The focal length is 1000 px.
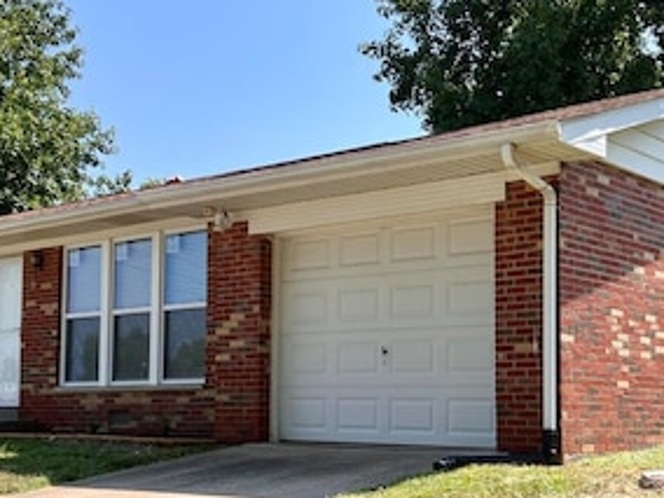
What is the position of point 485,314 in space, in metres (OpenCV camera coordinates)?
(1.45, 0.63, 9.53)

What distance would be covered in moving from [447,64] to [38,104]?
12.5m

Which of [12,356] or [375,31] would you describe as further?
[375,31]

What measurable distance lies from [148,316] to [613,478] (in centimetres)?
675

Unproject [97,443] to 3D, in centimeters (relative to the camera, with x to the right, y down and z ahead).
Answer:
(-273, 225, 1147)

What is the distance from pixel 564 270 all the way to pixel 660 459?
175 cm

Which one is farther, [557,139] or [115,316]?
[115,316]

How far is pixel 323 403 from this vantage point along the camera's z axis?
34.9 ft

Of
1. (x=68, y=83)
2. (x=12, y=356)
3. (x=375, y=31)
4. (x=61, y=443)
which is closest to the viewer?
(x=61, y=443)

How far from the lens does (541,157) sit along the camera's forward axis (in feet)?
28.5

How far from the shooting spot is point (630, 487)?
21.3 feet

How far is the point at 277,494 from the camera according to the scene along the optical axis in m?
7.70

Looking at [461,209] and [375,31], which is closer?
[461,209]

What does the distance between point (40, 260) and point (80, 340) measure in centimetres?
129

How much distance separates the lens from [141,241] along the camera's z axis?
40.5 ft

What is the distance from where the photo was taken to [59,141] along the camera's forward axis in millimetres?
28238

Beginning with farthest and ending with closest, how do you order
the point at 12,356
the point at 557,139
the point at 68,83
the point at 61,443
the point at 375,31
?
1. the point at 68,83
2. the point at 375,31
3. the point at 12,356
4. the point at 61,443
5. the point at 557,139

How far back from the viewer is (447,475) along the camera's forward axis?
748 cm

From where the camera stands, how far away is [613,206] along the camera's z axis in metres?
9.36

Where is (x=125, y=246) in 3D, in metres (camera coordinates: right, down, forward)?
(-2.58, -0.02, 12.54)

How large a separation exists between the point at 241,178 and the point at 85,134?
2057cm

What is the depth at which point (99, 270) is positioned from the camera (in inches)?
505

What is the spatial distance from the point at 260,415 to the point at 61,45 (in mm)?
25211
